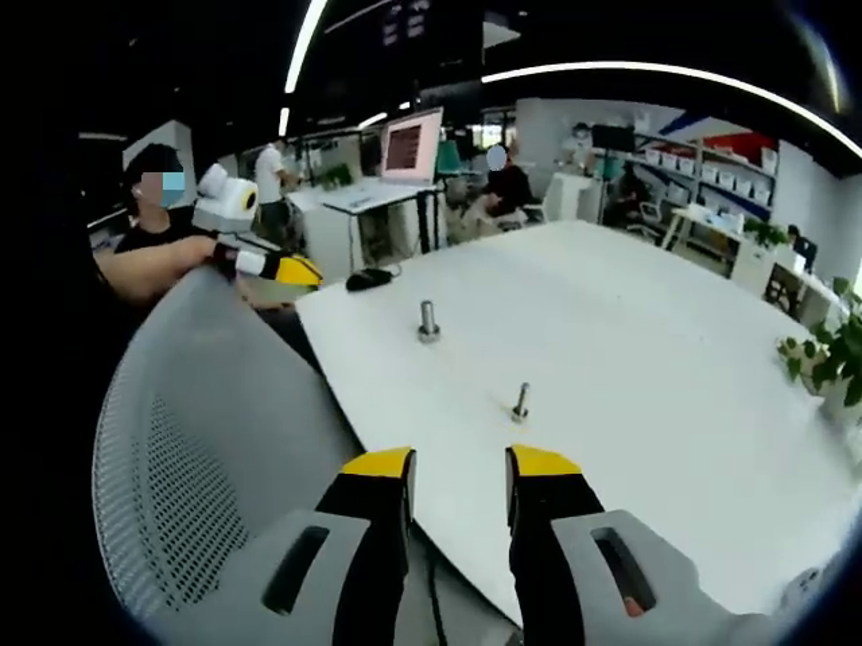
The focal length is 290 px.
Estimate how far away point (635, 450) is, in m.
0.271
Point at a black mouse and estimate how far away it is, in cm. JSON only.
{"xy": [367, 279], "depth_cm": 63.6}
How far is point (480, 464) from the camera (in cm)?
28.6
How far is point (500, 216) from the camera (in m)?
2.456
